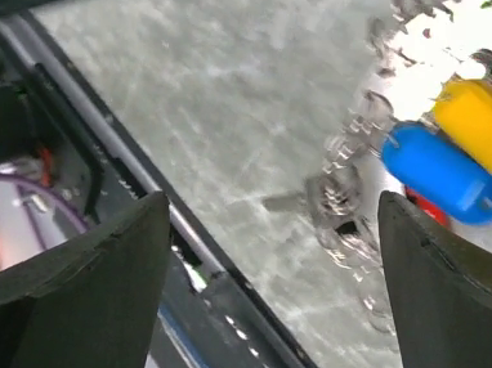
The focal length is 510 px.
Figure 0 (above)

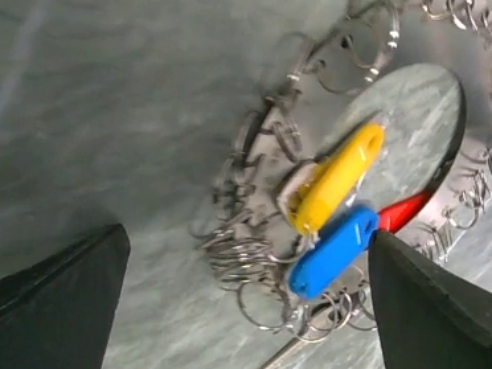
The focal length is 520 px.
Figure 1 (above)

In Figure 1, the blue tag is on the right.
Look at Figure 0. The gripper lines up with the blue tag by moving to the right.
